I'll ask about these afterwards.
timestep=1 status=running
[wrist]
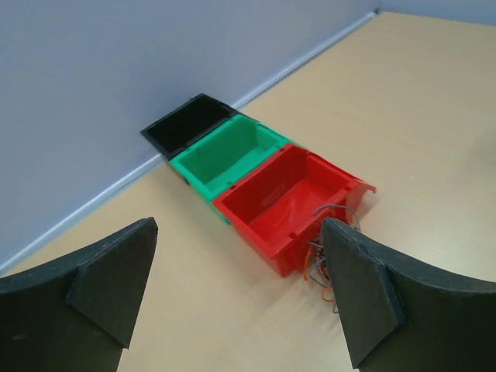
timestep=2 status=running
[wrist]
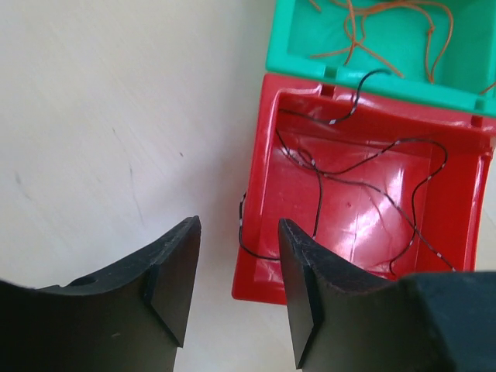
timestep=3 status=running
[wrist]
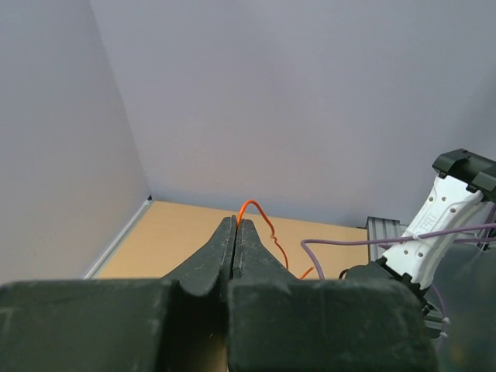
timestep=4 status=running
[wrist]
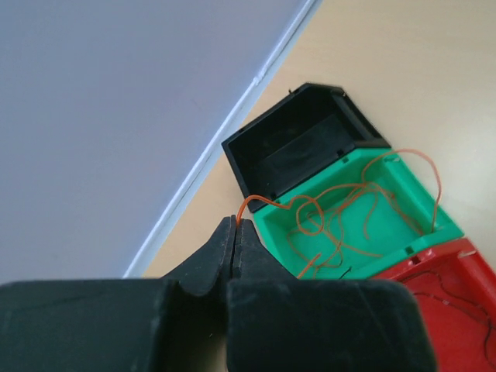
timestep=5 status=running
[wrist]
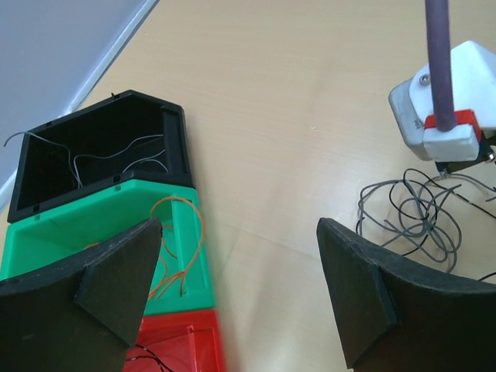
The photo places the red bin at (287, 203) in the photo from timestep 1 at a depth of 0.459 metres.
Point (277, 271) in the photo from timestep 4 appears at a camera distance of 0.081 metres.
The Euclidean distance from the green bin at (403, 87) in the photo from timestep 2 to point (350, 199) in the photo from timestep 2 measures 0.098 metres.
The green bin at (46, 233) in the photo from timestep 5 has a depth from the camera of 0.299 metres.
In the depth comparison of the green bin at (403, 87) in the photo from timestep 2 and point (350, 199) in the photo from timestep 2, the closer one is the green bin at (403, 87) in the photo from timestep 2.
